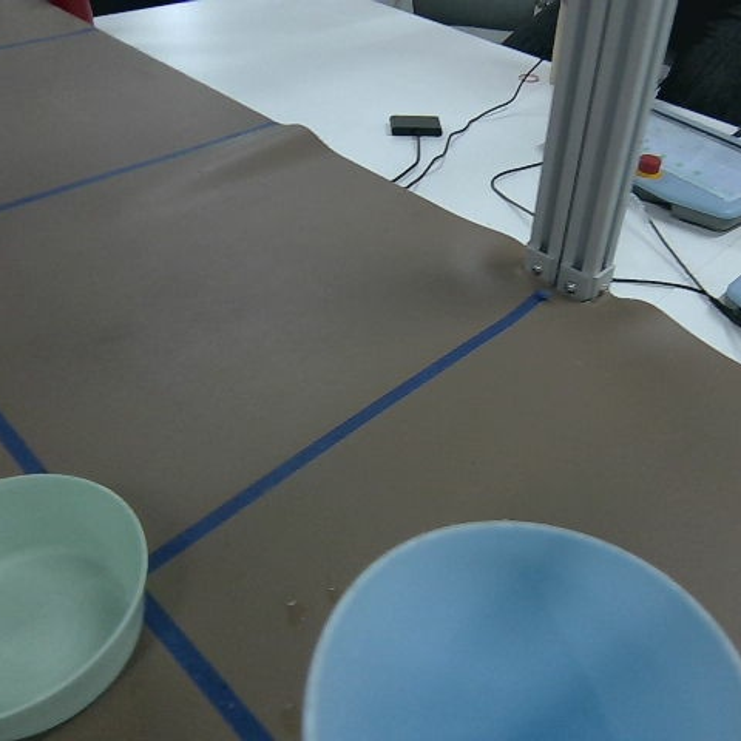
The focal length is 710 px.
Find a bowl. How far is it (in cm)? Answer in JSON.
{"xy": [48, 548], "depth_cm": 33.8}
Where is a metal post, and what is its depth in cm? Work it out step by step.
Location: (615, 42)
Edge pixels: (548, 132), (637, 152)
Size in pixels = √((637 - 548)² + (152 - 132)²) = 91 px
True size ≈ 6.0 cm
Depth = focal length × true size / size in pixels = 710 × 6.0 / 91 = 46.8 cm
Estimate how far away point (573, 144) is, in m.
0.47
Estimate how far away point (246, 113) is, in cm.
70.9
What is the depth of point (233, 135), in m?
0.67
